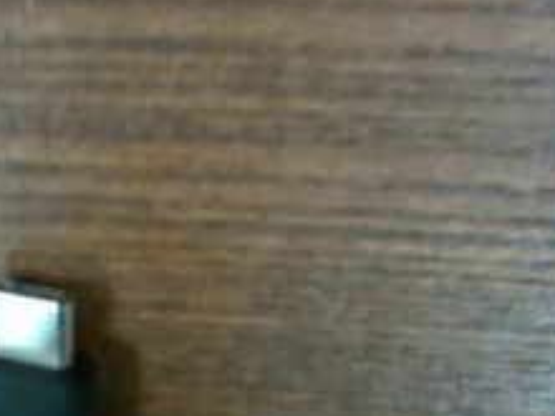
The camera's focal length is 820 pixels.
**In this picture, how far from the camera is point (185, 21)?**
about 65 millimetres

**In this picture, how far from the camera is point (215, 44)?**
about 66 millimetres

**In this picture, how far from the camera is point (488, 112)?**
about 71 millimetres

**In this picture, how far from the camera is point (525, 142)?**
about 72 millimetres

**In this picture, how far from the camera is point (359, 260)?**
about 75 millimetres

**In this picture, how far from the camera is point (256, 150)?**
about 70 millimetres

